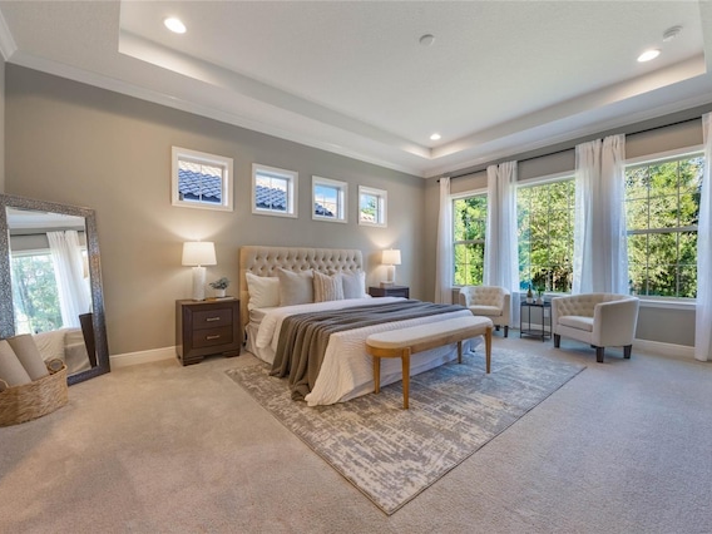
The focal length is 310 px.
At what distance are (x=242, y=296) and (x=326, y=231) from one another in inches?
68.7

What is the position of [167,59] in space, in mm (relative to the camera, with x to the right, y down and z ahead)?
(-1866, -2054, 3107)

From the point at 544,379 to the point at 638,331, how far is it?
217 centimetres

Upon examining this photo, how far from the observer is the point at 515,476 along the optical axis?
167 cm

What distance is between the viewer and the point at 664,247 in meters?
3.93

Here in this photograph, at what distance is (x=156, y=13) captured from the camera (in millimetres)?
2658

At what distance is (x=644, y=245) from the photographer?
13.4 ft

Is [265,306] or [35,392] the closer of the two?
[35,392]

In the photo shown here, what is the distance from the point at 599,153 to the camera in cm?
423

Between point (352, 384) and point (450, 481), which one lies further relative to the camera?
point (352, 384)

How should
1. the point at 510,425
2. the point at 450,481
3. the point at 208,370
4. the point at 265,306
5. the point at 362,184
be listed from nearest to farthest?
the point at 450,481
the point at 510,425
the point at 208,370
the point at 265,306
the point at 362,184

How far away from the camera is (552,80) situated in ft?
11.7

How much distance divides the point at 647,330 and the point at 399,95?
4425 mm

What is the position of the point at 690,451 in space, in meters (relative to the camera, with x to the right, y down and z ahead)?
(2.04, 1.13, 1.85)

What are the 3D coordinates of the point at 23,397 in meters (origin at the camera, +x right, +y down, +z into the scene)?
(-2.35, 0.93, 2.24)

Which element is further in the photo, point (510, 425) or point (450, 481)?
point (510, 425)

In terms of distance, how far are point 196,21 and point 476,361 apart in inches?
172

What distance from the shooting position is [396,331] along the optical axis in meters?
2.79

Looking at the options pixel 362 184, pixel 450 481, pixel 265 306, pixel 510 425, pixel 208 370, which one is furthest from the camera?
pixel 362 184

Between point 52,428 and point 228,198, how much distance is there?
2851 mm

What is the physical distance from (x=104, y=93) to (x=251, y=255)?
2267 millimetres

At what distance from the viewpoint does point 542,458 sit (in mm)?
1822

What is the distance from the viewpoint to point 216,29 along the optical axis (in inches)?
111
